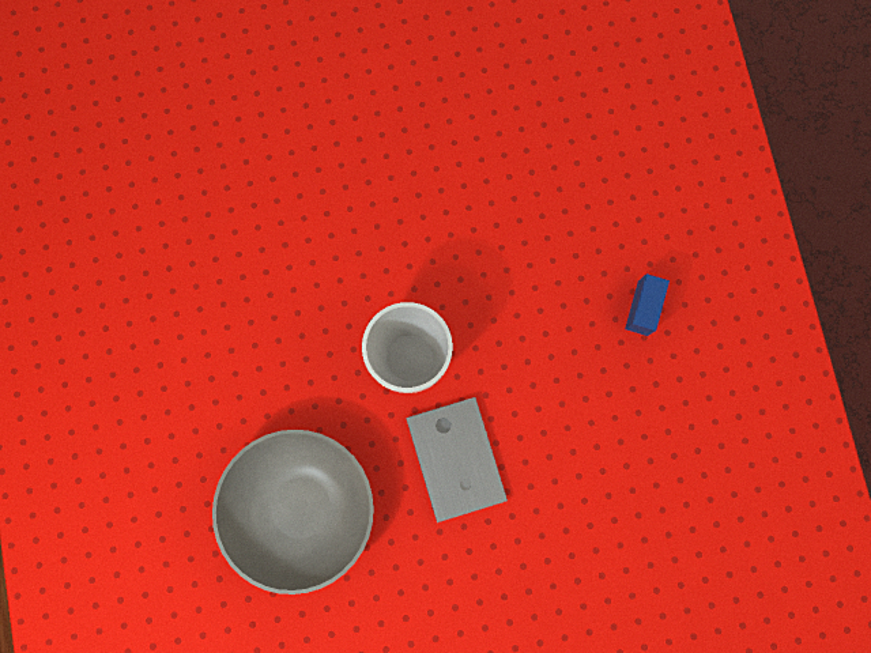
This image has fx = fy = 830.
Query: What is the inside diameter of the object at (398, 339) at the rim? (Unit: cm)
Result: 6.4
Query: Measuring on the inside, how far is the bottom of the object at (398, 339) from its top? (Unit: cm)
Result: 7.3
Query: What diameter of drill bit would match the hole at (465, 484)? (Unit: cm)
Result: 0.9
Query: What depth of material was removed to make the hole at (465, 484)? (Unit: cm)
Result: 0.3
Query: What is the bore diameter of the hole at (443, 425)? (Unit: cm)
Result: 1.3
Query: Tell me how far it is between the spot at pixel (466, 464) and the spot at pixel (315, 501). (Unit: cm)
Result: 13.0
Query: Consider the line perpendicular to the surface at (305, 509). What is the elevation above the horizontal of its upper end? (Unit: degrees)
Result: 90
